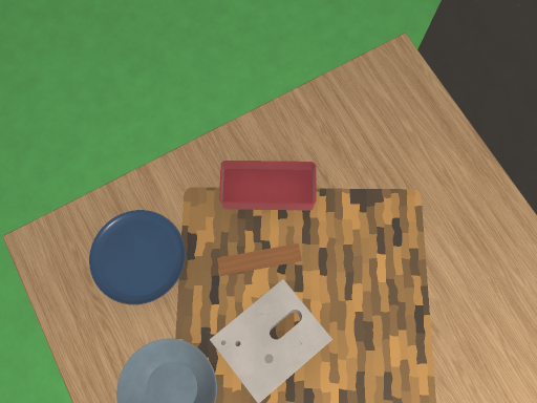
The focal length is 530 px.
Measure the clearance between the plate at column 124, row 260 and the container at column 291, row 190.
80 millimetres

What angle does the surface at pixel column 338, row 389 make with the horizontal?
0°

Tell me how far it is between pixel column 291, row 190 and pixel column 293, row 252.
105 millimetres

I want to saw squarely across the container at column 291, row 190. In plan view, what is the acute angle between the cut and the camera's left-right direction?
88°

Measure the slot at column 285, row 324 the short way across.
20 millimetres

